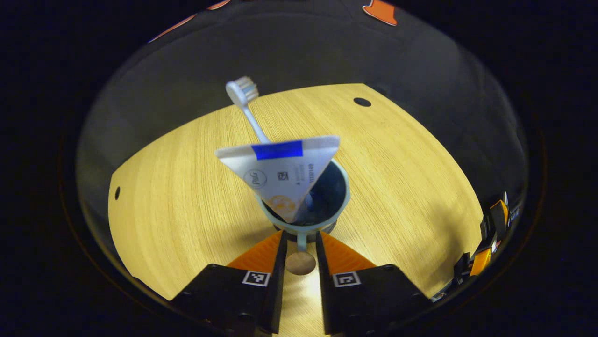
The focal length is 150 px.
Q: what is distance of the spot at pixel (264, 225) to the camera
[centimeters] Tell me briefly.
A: Around 22.6 centimetres.
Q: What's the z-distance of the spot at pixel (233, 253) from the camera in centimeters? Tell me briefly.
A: The depth is 19.9 centimetres.
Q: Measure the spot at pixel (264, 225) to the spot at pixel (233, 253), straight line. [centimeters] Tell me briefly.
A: Around 8.2 centimetres, point to point.
